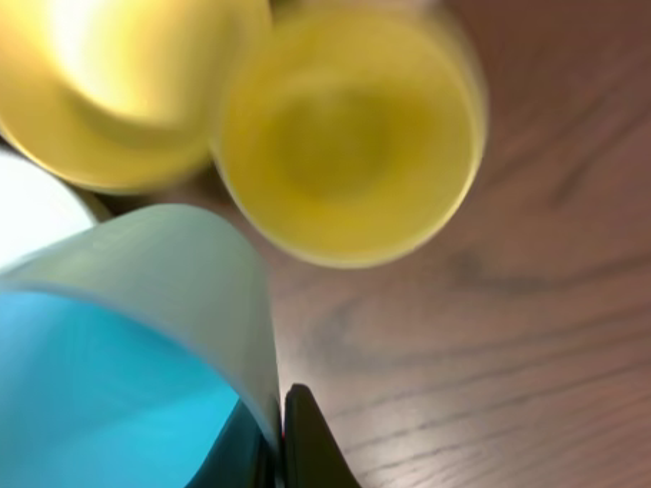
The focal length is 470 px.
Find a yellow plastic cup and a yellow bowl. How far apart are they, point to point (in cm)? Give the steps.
Yellow plastic cup: pixel (351, 139), depth ≈ 21.1 cm
Yellow bowl: pixel (99, 69), depth ≈ 22.0 cm
Offset in the image plane ≈ 12.4 cm
Depth offset = 22.0 - 21.1 = 0.9 cm
Total distance = √(offset in the image plane² + depth offset²) = √(12.4² + 0.9²) = 12.4 cm
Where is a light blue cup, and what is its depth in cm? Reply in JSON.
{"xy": [49, 385], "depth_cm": 12.9}
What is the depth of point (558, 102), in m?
0.203
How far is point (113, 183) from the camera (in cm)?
18.4
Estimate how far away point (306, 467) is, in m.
0.064
